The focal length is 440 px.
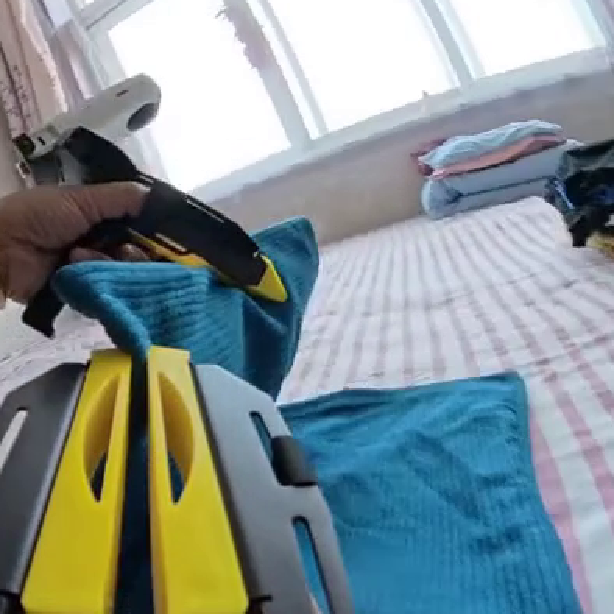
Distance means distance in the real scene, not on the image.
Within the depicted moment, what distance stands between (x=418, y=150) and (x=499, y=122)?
485mm

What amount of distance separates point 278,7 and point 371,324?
2.671 meters

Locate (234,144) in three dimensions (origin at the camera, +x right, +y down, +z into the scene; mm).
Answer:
(-444, -1128, 2939)

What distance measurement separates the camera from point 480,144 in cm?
184.0

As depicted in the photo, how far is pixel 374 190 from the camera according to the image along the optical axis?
99.40 inches

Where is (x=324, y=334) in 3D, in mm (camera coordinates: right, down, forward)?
(40, 57, 971)

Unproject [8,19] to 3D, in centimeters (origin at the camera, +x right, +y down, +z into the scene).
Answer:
(-199.2, -229.6, 239.3)

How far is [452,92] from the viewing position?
2490mm

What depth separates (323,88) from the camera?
2752 mm

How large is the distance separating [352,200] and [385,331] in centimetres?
181.5

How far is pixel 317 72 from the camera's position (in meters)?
2.734

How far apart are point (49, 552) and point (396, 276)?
1268 millimetres

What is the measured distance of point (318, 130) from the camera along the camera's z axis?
283.0 cm

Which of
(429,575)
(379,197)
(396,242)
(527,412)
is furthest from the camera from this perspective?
(379,197)

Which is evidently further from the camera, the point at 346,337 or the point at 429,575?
the point at 346,337

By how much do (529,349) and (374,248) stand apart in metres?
1.257

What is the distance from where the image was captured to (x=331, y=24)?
2.624 meters

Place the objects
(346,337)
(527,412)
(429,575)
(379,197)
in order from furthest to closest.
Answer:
(379,197) > (346,337) > (527,412) > (429,575)

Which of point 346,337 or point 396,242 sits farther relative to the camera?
point 396,242

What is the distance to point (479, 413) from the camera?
0.450 meters

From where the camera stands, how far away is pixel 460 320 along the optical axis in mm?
803

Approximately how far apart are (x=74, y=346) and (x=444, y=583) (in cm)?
199.6
